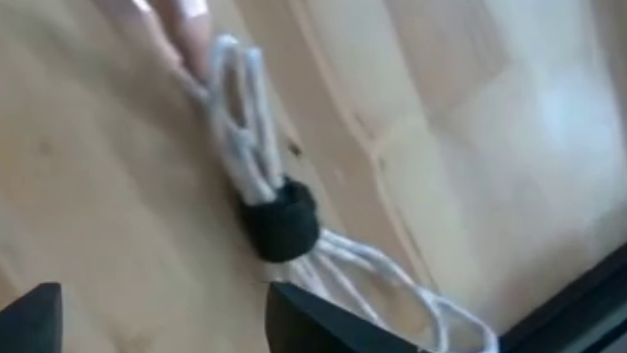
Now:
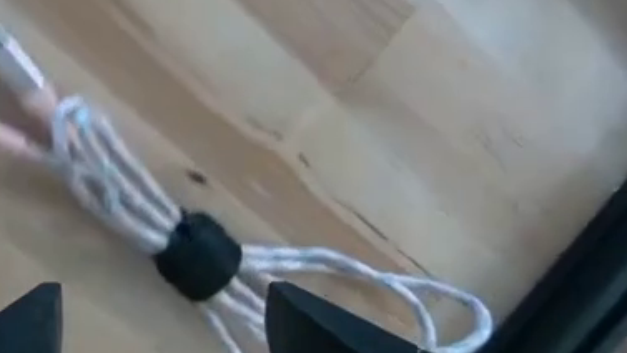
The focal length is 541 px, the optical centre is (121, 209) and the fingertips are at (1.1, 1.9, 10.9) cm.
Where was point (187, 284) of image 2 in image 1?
[270, 243]
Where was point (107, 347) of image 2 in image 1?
[164, 284]
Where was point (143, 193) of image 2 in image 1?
[264, 148]
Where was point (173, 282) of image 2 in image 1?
[254, 238]
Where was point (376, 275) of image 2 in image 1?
[410, 284]
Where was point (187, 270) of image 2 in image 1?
[276, 230]
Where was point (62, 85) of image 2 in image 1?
[216, 18]
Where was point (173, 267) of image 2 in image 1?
[265, 223]
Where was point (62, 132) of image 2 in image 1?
[216, 64]
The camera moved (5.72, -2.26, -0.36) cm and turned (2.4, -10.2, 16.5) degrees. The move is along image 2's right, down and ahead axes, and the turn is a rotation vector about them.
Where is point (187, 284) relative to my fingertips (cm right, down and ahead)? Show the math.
Match in image 1: (270, 243)
Lens distortion: small
Without the rotation = (270, 243) rotated by (-2.4, 10.2, -16.5) degrees = (387, 207)
Disparity in x = 387 − 187 = 200 px
Pixels from centre = 387 − 121 = 266 px
Depth = (focal length × move right − pixels from centre × move ahead) / disparity = (541 × 5.72 − 266 × (-0.36)) / 200 = (3094.52 − (-95.76)) / 200 = 3190.28 / 200 = 16.0 cm
Right of the camera = (x − centre x) × depth / focal length = (187 − 121) × 16.0 / 541 = 2.0 cm
Down from the camera = (y − centre y) × depth / focal length = (284 − 209) × 16.0 / 541 = 2.2 cm
Offset = (right, down, depth) − fingertips = (2.0, 2.2, 16.0) − (1.1, 1.9, 10.9) = (0.9, 0.3, 5.1) cm
Between the fingers? no
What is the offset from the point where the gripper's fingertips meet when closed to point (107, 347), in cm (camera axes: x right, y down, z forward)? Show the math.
Match in image 1: (164, 284)
Lens distortion: small
Without the rotation = (164, 284) rotated by (-2.4, 10.2, -16.5) degrees = (287, 280)
Disparity in x = 287 − 107 = 180 px
Pixels from centre = 287 − 121 = 166 px
Depth = (focal length × move right − pixels from centre × move ahead) / disparity = (541 × 5.72 − 166 × (-0.36)) / 180 = (3094.52 − (-59.76)) / 180 = 3154.28 / 180 = 17.5 cm
Right of the camera = (x − centre x) × depth / focal length = (107 − 121) × 17.5 / 541 = -0.5 cm
Down from the camera = (y − centre y) × depth / focal length = (347 − 209) × 17.5 / 541 = 4.5 cm
Offset = (right, down, depth) − fingertips = (-0.5, 4.5, 17.5) − (1.1, 1.9, 10.9) = (-1.6, 2.6, 6.6) cm
Between the fingers? no
